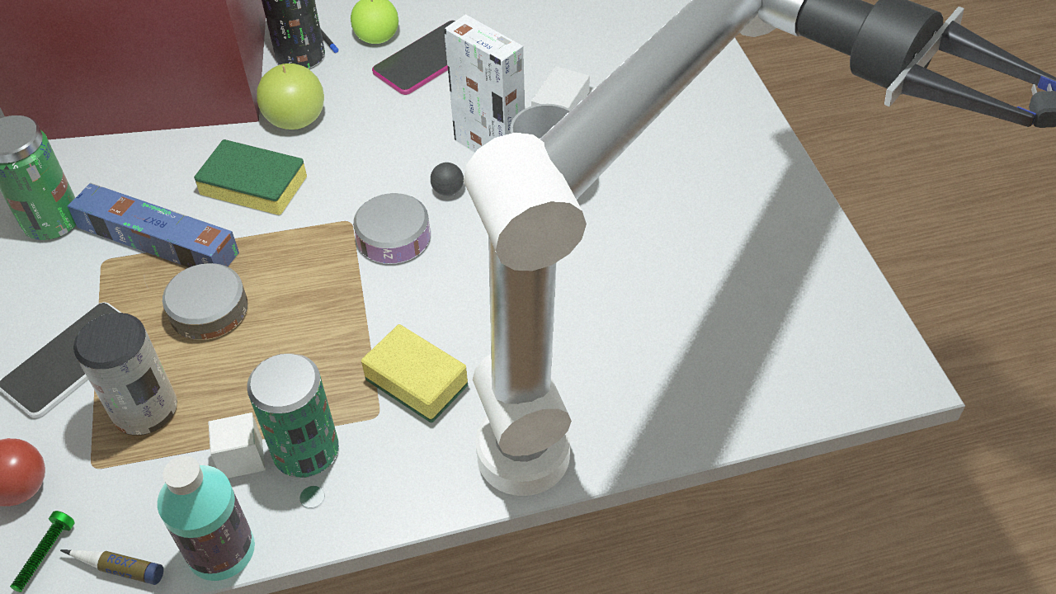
the coin seen at (312,497) depth from viewpoint (cm) = 105.8
the can seen at (125,373) distance from lens (cm) = 102.9
distance from the coin seen at (312,497) to the bolt seen at (43,548) (cm) = 24.6
camera depth of the bolt seen at (43,548) (cm) = 101.5
